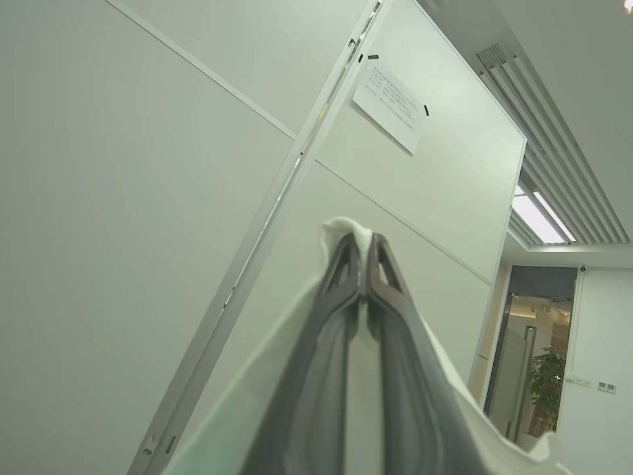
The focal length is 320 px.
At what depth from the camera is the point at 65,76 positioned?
0.62 m

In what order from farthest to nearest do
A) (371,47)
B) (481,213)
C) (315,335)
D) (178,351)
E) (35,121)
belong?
(481,213), (371,47), (178,351), (35,121), (315,335)

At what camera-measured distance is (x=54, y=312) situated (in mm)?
617

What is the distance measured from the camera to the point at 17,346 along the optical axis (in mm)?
590

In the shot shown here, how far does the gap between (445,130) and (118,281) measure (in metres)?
1.15

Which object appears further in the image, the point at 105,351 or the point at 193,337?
the point at 193,337

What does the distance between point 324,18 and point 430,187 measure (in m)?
0.66

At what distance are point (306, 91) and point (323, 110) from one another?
0.230 ft

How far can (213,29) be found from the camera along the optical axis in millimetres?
742

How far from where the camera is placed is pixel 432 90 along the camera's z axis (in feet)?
3.81

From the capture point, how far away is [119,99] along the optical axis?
2.173 feet

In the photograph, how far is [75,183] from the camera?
63.2 centimetres

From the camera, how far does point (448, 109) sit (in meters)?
1.19

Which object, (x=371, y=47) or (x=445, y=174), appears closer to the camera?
(x=371, y=47)

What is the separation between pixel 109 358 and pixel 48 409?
12.0 cm

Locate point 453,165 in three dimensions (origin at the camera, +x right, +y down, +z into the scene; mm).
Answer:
(548, -289, 1219)

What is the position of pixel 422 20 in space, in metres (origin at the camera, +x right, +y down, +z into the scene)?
(0.390, -0.802, 1.110)
